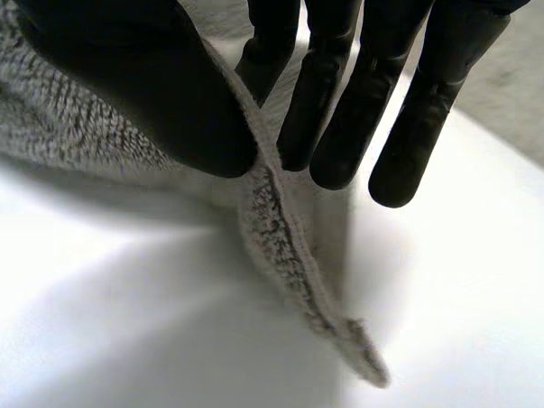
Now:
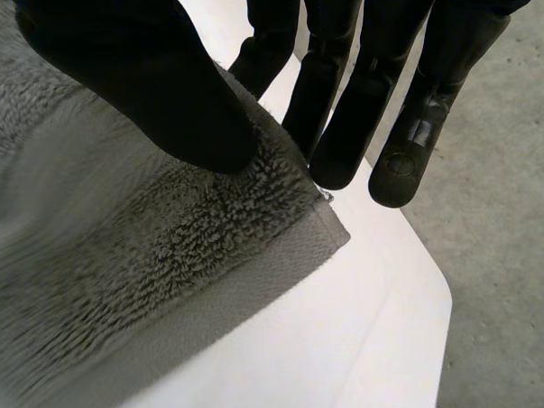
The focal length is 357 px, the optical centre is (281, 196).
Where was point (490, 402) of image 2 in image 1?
out of view
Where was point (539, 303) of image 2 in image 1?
out of view
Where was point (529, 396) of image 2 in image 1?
out of view
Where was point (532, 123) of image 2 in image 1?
out of view
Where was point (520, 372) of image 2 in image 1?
out of view
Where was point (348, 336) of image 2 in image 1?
out of view
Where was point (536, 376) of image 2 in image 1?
out of view
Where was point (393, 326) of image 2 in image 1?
out of view
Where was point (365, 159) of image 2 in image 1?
out of view
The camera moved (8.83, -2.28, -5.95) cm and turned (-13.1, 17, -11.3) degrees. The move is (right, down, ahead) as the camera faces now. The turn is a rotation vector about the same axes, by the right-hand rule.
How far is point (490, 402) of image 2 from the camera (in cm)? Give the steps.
Same point in image 1: out of view, so can't triangulate
Depth by eye: about 67.3 cm
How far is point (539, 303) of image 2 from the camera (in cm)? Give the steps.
Same point in image 1: out of view, so can't triangulate
Depth by eye: about 58.5 cm
